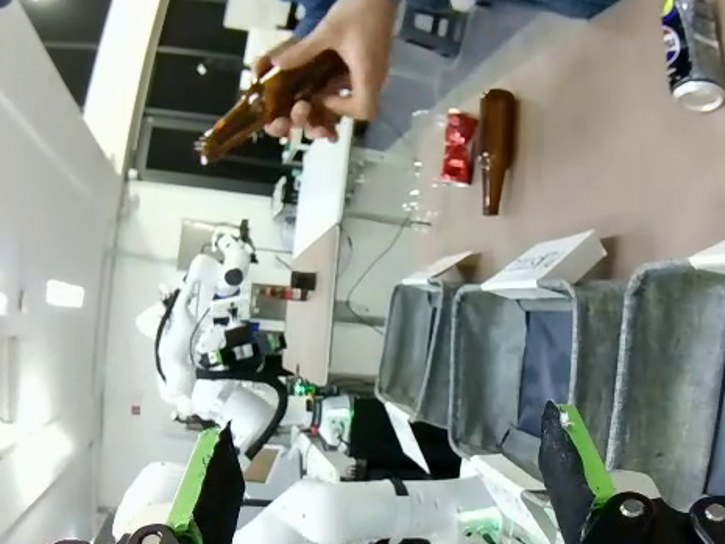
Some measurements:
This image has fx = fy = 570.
<question>Of point (47, 449) and point (173, 86), which sits deeper in the scene?</question>
<answer>point (173, 86)</answer>
<question>Where in the image can you see a dark can? Answer "unknown" if you can't see it.</question>
<answer>(693, 52)</answer>
<question>Under 100 centimetres from the camera, the red can? Answer "unknown" if you can't see it.</question>
<answer>yes</answer>
<question>Estimate the camera's range to point (337, 415). No need to be exact. Say it as you would aloud.</question>
<answer>one hundred eighty-eight centimetres</answer>
